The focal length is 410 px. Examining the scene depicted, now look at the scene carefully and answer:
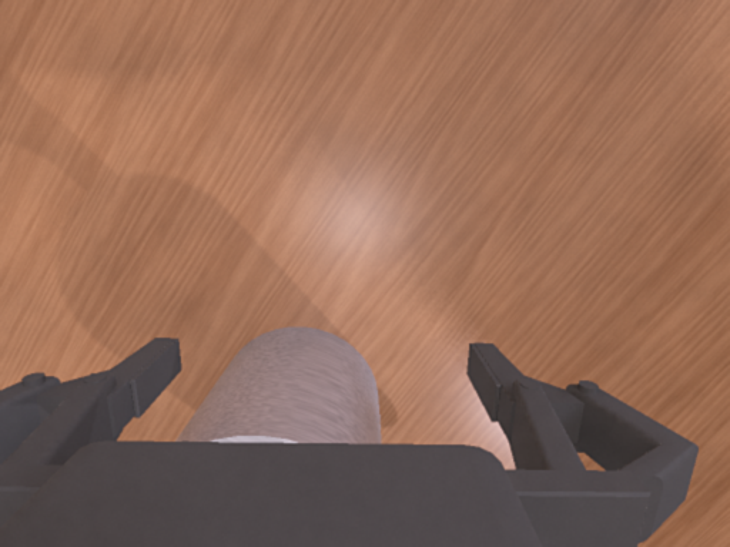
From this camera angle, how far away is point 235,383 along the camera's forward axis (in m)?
0.15

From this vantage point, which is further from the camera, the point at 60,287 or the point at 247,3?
the point at 60,287

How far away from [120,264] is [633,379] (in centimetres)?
25.5

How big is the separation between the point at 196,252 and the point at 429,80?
0.419 feet

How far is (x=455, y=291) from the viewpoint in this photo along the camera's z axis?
192 mm

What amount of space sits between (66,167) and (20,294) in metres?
0.07

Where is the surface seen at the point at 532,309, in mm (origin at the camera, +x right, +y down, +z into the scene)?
(80, 17, 194)

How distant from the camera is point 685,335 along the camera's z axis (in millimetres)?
198

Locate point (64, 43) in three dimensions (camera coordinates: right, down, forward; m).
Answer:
(-0.122, -0.094, 0.165)

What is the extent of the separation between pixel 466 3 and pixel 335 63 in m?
0.06

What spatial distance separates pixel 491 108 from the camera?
0.17m

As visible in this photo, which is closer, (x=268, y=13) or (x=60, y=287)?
(x=268, y=13)

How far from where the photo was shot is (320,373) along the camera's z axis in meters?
0.15

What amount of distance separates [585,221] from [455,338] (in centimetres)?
8.0

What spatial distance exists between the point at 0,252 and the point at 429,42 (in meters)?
0.21

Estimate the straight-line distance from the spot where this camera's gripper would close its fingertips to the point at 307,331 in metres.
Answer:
0.06

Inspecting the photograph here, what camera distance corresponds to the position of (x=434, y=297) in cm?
19.2

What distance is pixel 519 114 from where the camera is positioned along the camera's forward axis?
0.17 m

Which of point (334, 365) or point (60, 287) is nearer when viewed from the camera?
point (334, 365)

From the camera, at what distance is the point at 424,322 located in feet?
0.64

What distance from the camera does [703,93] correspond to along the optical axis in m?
0.17

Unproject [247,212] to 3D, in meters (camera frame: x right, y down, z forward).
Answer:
(-0.053, -0.027, 0.182)

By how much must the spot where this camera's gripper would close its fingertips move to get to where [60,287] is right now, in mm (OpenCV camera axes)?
(-129, -21, 55)
